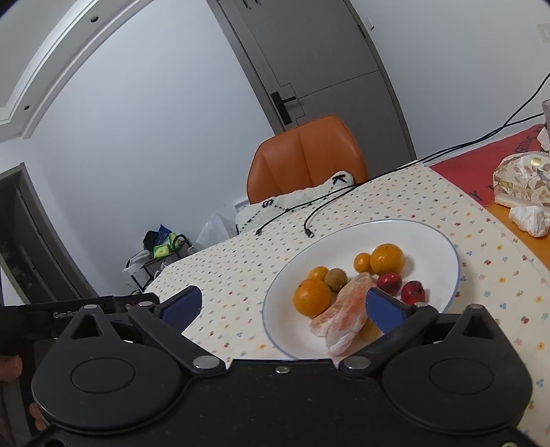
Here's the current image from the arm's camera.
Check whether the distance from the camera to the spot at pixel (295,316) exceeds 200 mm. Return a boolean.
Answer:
true
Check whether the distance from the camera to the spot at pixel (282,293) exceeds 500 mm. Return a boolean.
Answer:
false
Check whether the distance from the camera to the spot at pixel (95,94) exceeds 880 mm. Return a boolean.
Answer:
true
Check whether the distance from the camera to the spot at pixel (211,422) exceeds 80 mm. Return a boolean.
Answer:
false
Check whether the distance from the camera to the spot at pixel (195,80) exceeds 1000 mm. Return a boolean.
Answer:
true
